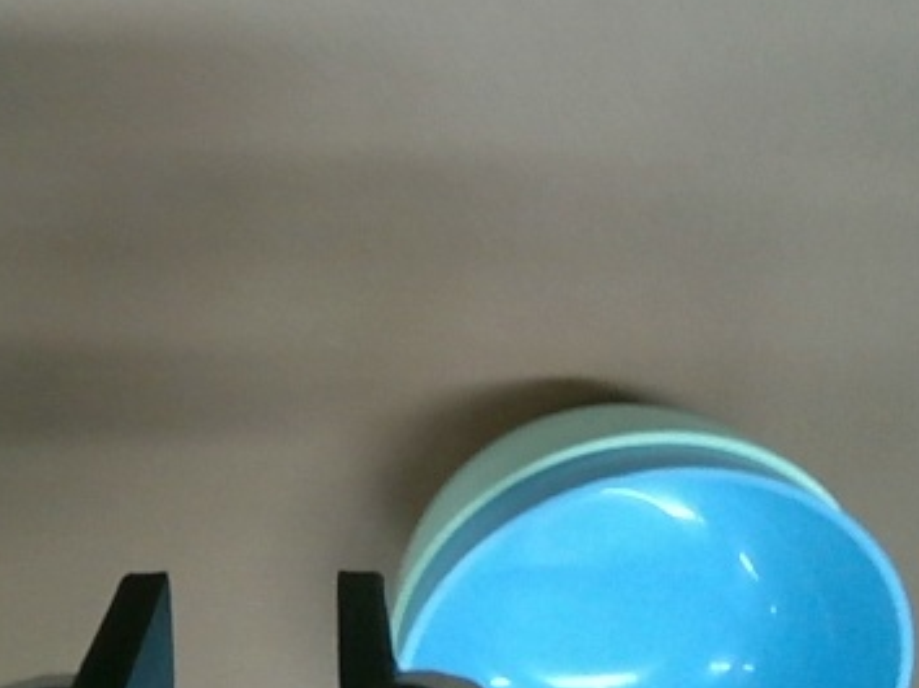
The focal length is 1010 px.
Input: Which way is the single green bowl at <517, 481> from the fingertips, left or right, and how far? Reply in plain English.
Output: Roughly 0.062 meters to the right for the single green bowl at <517, 481>.
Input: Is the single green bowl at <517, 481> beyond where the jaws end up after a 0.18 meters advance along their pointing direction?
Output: No.
